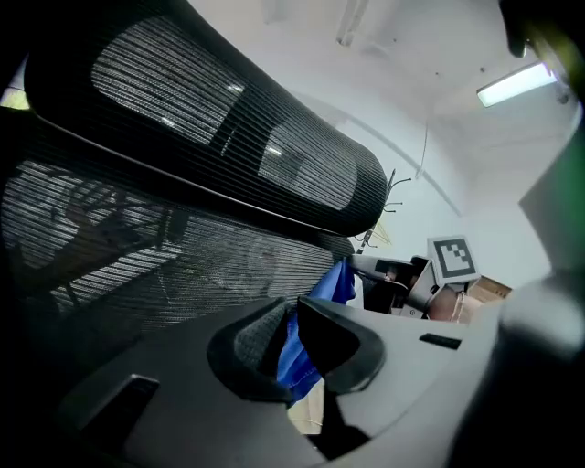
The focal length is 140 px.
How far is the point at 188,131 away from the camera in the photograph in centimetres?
6.8

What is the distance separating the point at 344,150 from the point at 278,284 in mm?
193

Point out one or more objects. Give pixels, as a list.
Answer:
- blue cloth [295,352]

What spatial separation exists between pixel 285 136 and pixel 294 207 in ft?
0.233

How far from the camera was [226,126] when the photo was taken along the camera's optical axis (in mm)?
85

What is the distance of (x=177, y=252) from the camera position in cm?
9.0

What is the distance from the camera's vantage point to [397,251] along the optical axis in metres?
1.365

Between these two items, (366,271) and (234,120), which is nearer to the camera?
(234,120)

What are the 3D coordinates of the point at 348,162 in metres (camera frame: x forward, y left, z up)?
(0.161, -0.075, 0.091)

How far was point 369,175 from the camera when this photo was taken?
0.165 metres

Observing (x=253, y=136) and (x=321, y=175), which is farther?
(x=321, y=175)

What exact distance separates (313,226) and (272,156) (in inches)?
3.35

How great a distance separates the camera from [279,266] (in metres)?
0.161

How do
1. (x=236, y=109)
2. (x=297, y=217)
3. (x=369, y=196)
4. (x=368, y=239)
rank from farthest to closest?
(x=368, y=239) > (x=369, y=196) > (x=297, y=217) > (x=236, y=109)

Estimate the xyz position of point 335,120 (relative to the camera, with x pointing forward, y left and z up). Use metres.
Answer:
(1.252, -0.495, 1.242)

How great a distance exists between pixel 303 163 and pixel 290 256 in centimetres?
10.8

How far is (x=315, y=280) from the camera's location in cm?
21.1

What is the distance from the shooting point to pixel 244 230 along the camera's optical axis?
4.96 inches
